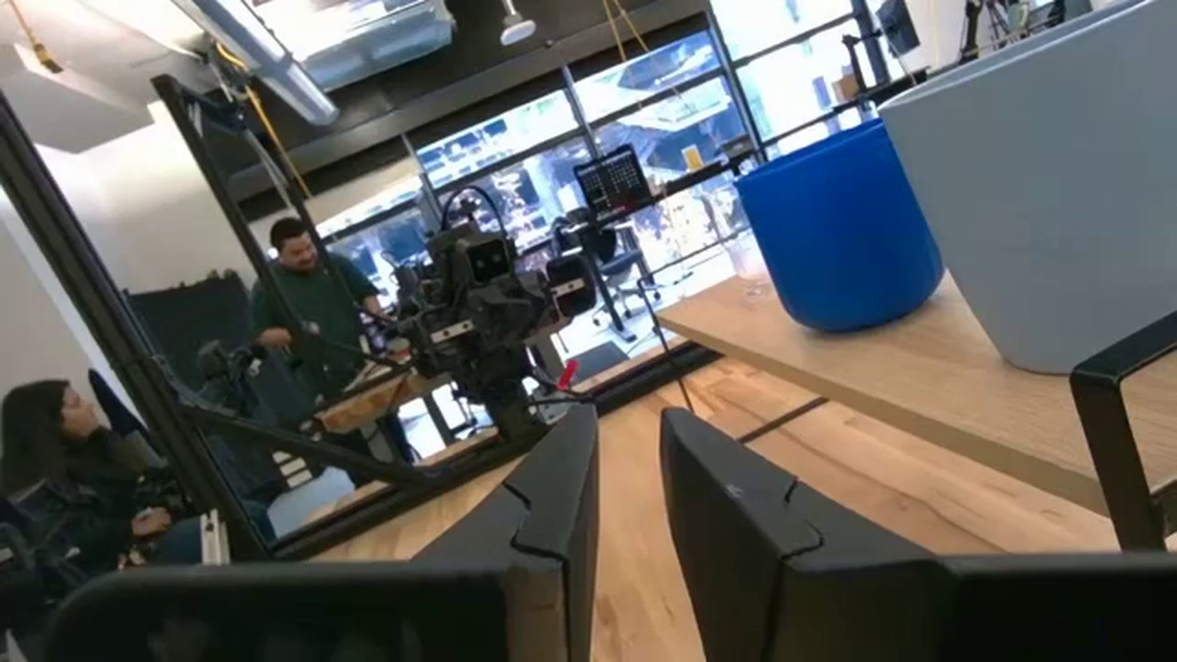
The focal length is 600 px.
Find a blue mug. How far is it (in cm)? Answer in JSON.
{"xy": [845, 221], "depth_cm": 26.9}
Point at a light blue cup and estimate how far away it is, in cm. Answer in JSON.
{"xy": [1049, 184], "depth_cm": 16.0}
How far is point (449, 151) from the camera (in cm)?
439.2
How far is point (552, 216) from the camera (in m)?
4.502
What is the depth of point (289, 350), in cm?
207.2
